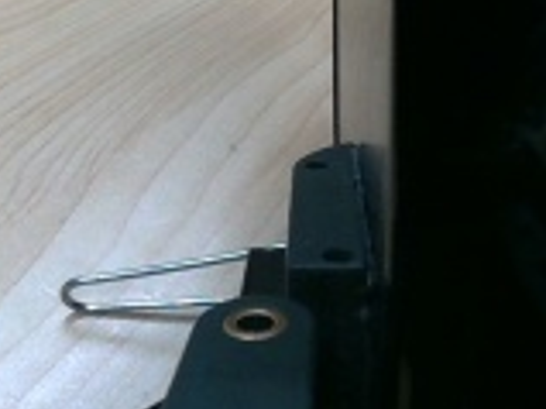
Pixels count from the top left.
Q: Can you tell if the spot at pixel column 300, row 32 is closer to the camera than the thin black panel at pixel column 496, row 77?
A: no
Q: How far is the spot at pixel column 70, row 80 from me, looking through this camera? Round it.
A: In camera coordinates, the spot at pixel column 70, row 80 has a depth of 27 cm.
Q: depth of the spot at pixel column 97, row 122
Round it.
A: The spot at pixel column 97, row 122 appears at a camera distance of 26 cm.
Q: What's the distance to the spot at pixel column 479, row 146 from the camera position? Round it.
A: Looking through the camera, the spot at pixel column 479, row 146 is about 6 cm away.
